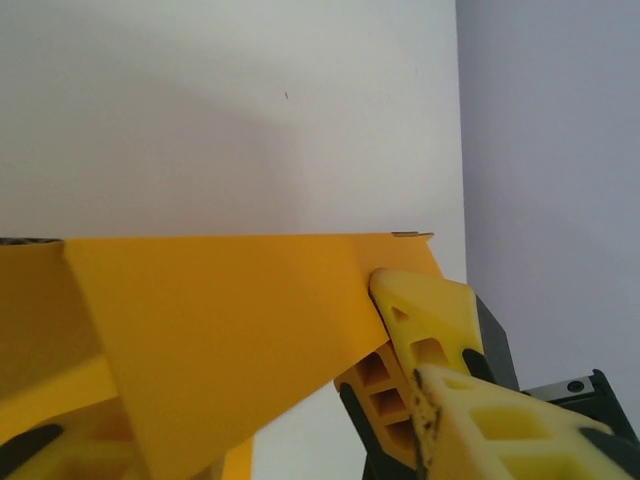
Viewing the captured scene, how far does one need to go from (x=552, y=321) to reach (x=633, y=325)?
0.103 m

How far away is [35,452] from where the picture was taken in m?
0.061

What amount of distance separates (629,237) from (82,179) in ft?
2.202

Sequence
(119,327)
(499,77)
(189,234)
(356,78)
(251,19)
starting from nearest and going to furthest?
(119,327) → (189,234) → (251,19) → (356,78) → (499,77)

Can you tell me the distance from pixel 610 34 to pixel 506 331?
47.1 centimetres

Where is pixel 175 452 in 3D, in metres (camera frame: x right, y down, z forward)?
(-0.022, 0.034, 0.062)

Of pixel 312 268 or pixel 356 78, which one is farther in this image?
pixel 356 78

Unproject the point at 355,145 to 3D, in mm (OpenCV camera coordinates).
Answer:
(38, -91, 379)

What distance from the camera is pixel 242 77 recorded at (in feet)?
0.876

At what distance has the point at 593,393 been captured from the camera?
0.557 ft

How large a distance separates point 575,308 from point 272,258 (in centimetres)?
66.6

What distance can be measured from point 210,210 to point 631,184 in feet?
1.941

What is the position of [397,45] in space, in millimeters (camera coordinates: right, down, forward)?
(93, -222, 445)

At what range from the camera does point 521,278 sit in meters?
0.652

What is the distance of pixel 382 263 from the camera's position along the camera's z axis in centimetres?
16.5

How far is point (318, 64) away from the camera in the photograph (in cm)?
33.2

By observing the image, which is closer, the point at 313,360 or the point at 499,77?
the point at 313,360

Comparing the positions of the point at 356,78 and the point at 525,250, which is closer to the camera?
the point at 356,78

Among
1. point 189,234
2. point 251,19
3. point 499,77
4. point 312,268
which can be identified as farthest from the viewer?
point 499,77

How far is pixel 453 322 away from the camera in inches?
5.33

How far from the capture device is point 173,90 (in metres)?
0.226

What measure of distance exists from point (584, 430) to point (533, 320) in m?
0.665

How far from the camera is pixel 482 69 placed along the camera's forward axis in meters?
0.645
